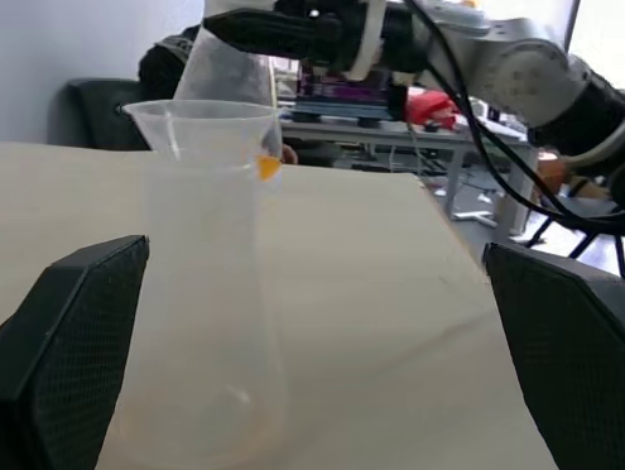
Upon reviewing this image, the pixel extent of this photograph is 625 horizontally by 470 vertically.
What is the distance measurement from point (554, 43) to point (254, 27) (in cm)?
19.1

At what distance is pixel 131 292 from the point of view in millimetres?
88

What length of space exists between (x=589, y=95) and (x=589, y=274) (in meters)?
0.31

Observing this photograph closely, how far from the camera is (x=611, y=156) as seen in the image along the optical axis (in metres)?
0.35

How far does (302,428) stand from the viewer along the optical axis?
8.93 inches

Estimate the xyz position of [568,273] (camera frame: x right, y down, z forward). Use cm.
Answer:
(3.8, 0.6, 7.7)

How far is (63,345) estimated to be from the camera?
0.206 ft

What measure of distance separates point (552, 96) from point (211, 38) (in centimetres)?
22.2

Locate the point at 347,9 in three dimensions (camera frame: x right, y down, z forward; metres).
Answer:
(0.021, -0.137, 0.301)

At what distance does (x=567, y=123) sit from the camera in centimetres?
34.4

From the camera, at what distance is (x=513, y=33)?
12.83 inches

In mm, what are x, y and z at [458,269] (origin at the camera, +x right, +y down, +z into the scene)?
(119, 28, 419)

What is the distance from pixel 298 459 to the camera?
0.21 meters

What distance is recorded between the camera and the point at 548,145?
1.207ft

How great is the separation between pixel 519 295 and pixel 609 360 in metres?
0.02

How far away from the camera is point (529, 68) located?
0.32 m

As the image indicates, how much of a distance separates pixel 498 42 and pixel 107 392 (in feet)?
1.06

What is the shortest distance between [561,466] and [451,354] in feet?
0.77
